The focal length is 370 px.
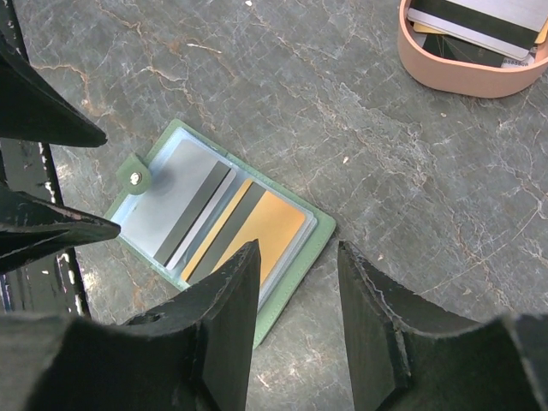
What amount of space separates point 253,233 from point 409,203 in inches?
4.28

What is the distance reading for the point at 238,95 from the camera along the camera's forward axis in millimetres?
296

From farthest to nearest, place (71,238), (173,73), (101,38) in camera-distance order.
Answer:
(101,38)
(173,73)
(71,238)

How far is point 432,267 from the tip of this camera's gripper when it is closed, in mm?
128

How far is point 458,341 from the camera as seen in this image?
0.131 ft

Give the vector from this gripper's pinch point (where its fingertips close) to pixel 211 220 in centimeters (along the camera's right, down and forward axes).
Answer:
(-5.4, -0.7, 11.9)

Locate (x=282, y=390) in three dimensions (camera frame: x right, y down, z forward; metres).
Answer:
(0.006, 0.122, 0.243)

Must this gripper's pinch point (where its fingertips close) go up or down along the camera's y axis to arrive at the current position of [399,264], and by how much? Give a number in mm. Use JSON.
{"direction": "down", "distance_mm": 22}

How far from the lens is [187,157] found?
0.28m

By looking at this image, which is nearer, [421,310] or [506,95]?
[421,310]

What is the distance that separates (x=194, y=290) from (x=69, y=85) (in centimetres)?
32.3

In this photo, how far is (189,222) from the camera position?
0.27 metres

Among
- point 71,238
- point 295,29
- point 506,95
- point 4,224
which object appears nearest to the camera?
point 4,224

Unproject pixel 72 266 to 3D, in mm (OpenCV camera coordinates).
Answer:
(-159, 48, 304)

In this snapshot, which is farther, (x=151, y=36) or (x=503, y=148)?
(x=151, y=36)

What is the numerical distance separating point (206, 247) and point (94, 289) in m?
0.10

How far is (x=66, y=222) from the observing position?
18.7 centimetres

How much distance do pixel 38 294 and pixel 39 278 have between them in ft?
0.04

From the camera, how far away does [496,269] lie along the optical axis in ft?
0.73

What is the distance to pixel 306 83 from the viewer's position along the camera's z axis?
0.28m

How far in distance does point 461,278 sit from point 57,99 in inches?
10.31

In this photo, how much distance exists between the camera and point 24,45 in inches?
14.44

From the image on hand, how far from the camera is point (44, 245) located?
205mm

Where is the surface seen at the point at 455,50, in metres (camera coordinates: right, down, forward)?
(0.126, -0.108, 0.246)

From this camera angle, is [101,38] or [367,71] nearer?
[367,71]

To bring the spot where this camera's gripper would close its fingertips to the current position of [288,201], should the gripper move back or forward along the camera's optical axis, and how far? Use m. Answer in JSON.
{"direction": "forward", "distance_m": 0.107}

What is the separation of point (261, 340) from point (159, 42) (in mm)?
260
